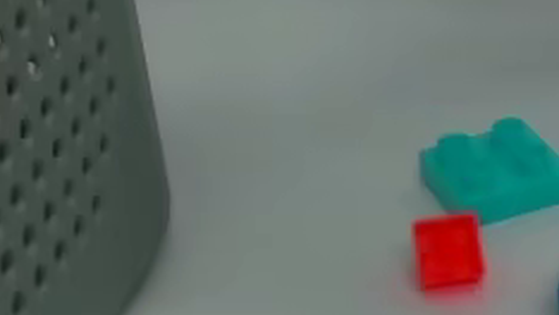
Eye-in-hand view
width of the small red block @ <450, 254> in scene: 0.6 in.
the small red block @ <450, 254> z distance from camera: 13.8 in.
